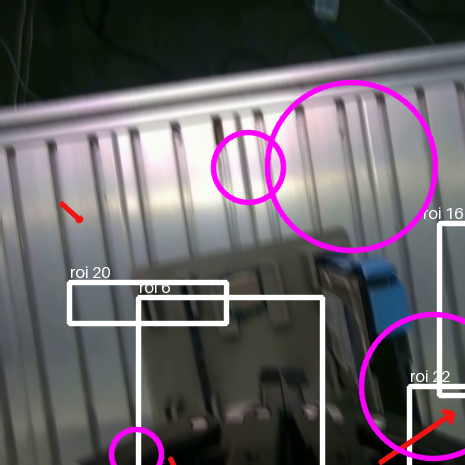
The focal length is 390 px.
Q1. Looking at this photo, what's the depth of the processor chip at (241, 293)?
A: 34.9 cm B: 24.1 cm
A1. A

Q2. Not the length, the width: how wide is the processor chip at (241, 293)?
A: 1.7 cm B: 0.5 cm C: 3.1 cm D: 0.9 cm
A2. C

